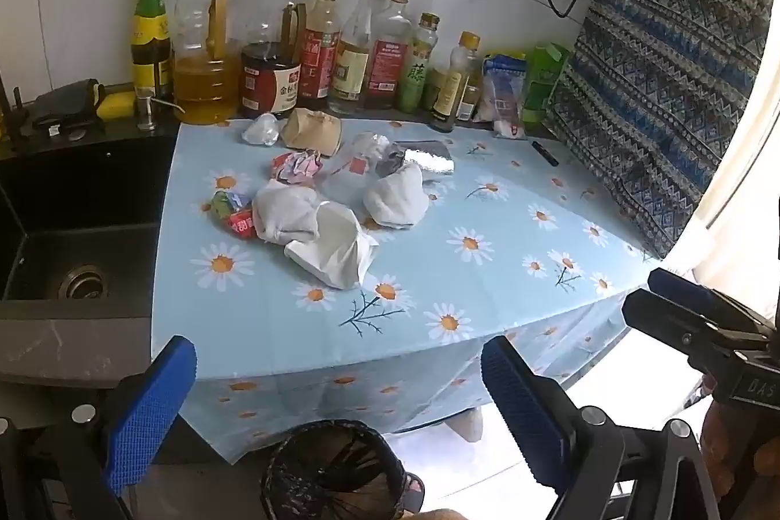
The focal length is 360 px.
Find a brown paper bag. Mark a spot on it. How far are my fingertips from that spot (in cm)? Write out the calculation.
Where the fingertips would meet: at (340, 334), depth ≈ 13.1 cm
Brown paper bag: at (309, 131), depth ≈ 49.6 cm
Forward = object depth - fingertip depth = 49.6 - 13.1 = 36.5 cm
Right of the fingertips ≈ -4.6 cm
Down from the fingertips ≈ -19.5 cm
Straight-line distance = √(forward² + right² + down²) = √(36.5² + (-4.6)² + (-19.5)²) = 41.6 cm
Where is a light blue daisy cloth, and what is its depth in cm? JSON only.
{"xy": [520, 248], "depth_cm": 45.6}
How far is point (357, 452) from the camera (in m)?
0.595
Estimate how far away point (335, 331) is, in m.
0.329
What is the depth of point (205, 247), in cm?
36.8
